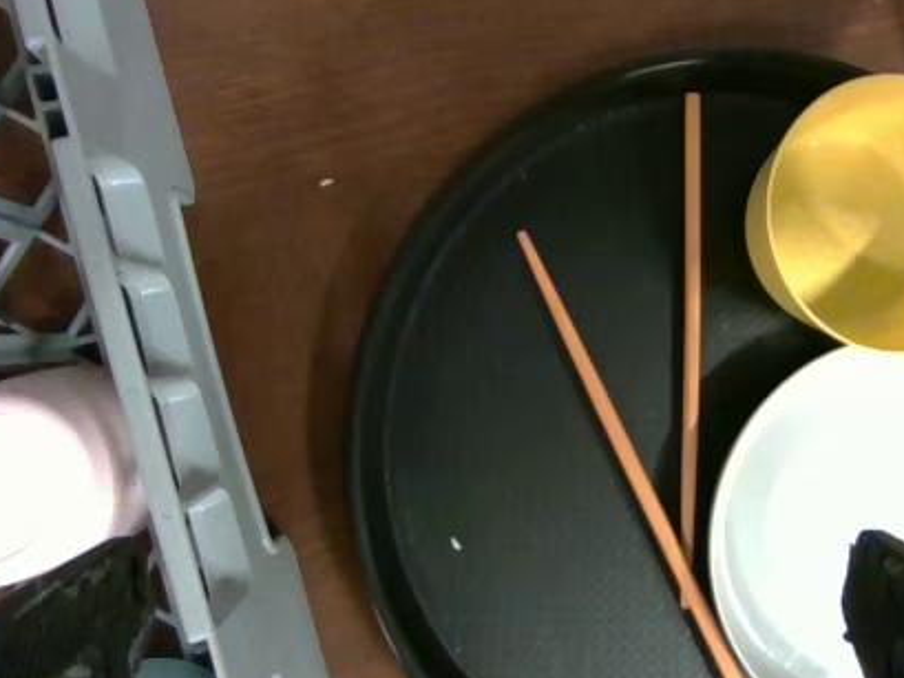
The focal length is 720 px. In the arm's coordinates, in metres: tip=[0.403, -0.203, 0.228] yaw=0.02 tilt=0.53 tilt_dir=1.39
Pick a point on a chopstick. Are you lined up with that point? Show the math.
Chopstick: at (719, 650)
Going straight down, the gripper lands at: (440, 428)
Error right in the picture ≈ 0.128 m
Error up in the picture ≈ -0.102 m
Picture right, in the arm's axes = (cos(yaw), sin(yaw)) = (cos(0.02), sin(0.02)) = (1.000, 0.020)
Picture up, in the arm's axes = (-sin(yaw), cos(yaw)) = (-0.020, 1.000)
Move = error right × picture right + error up × picture up = 0.128 × (1.000, 0.020) + (-0.102) × (-0.020, 1.000) = (0.130, -0.099) m
Goal = tip + move = (0.403, -0.203) + (0.130, -0.099) = (0.533, -0.302) m
Distance to move = √(0.130² + (-0.099)²) = 0.163 m
Lined up (within 0.02 m)? 0.163 ≥ 0.02, so no
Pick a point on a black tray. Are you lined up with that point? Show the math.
Black tray: at (513, 570)
Going straight down, the gripper lands at: (440, 428)
Error right in the picture ≈ 0.034 m
Error up in the picture ≈ -0.066 m
Picture right, in the arm's axes = (cos(yaw), sin(yaw)) = (cos(0.02), sin(0.02)) = (1.000, 0.020)
Picture up, in the arm's axes = (-sin(yaw), cos(yaw)) = (-0.020, 1.000)
Move = error right × picture right + error up × picture up = 0.034 × (1.000, 0.020) + (-0.066) × (-0.020, 1.000) = (0.035, -0.065) m
Goal = tip + move = (0.403, -0.203) + (0.035, -0.065) = (0.438, -0.268) m
Distance to move = √(0.035² + (-0.065)²) = 0.074 m
Lined up (within 0.02 m)? 0.074 ≥ 0.02, so no
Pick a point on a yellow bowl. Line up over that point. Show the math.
Yellow bowl: at (887, 184)
Going straight down, the gripper lands at: (440, 428)
Error right in the picture ≈ 0.215 m
Error up in the picture ≈ 0.118 m
Picture right, in the arm's axes = (cos(yaw), sin(yaw)) = (cos(0.02), sin(0.02)) = (1.000, 0.020)
Picture up, in the arm's axes = (-sin(yaw), cos(yaw)) = (-0.020, 1.000)
Move = error right × picture right + error up × picture up = 0.215 × (1.000, 0.020) + 0.118 × (-0.020, 1.000) = (0.213, 0.122) m
Goal = tip + move = (0.403, -0.203) + (0.213, 0.122) = (0.616, -0.081) m
Distance to move = √(0.213² + 0.122²) = 0.245 m
Already lined up (within 0.02 m)? 0.245 ≥ 0.02, so no
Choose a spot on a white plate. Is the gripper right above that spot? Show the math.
White plate: at (902, 442)
Going straight down, the gripper lands at: (440, 428)
Error right in the picture ≈ 0.225 m
Error up in the picture ≈ -0.008 m
Picture right, in the arm's axes = (cos(yaw), sin(yaw)) = (cos(0.02), sin(0.02)) = (1.000, 0.020)
Picture up, in the arm's axes = (-sin(yaw), cos(yaw)) = (-0.020, 1.000)
Move = error right × picture right + error up × picture up = 0.225 × (1.000, 0.020) + (-0.008) × (-0.020, 1.000) = (0.225, -0.003) m
Goal = tip + move = (0.403, -0.203) + (0.225, -0.003) = (0.628, -0.206) m
Distance to move = √(0.225² + (-0.003)²) = 0.225 m
Lined up (within 0.02 m)? 0.225 ≥ 0.02, so no
